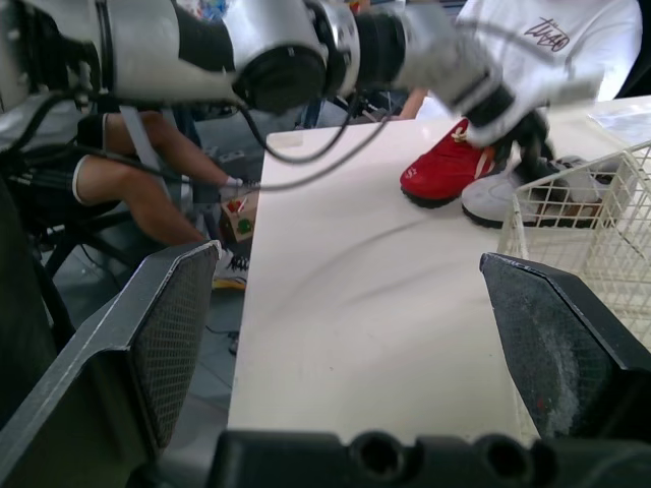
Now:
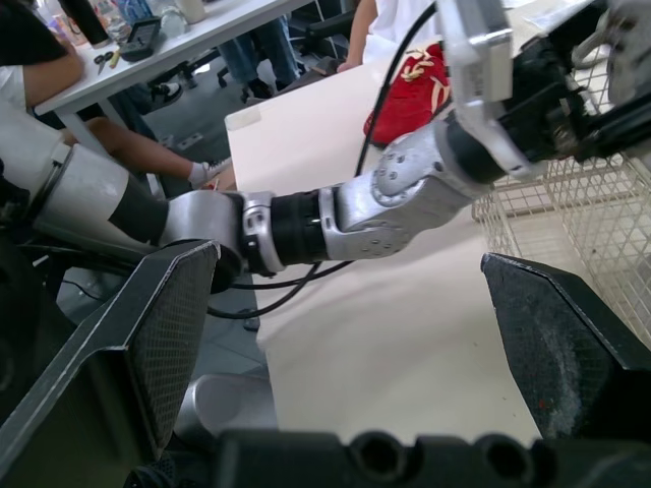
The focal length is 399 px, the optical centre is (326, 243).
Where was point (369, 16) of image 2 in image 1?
hidden
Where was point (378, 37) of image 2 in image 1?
[435, 100]
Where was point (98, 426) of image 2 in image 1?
on the gripper
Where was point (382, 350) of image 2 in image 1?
[360, 413]
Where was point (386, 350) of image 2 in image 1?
[364, 414]
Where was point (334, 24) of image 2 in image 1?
hidden
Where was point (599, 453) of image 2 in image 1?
on the gripper
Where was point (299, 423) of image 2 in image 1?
hidden
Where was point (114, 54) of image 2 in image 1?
hidden
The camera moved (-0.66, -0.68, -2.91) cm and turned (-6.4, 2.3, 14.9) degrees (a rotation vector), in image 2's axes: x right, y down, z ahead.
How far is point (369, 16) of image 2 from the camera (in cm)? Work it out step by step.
In image 1: hidden, so can't triangulate
Estimated depth ≈ 103.3 cm
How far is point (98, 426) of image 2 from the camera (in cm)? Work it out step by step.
In image 1: it moves with the camera, so can't triangulate
Estimated depth ≈ 6.0 cm
